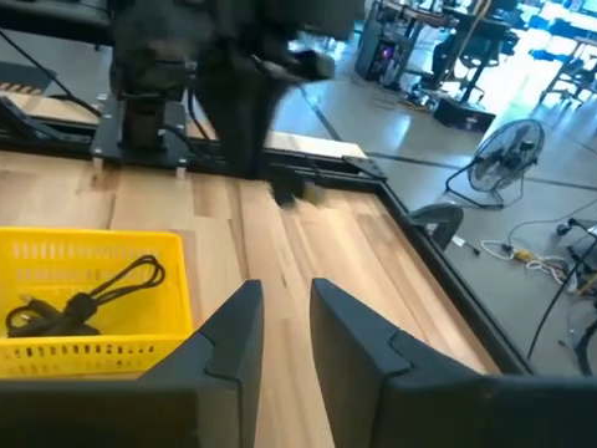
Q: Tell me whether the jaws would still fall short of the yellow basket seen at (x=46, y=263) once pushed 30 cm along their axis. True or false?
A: false
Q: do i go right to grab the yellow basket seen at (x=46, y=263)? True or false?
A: false
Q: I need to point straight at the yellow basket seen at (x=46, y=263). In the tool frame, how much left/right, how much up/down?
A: 18.4 cm to the left; 9.3 cm down
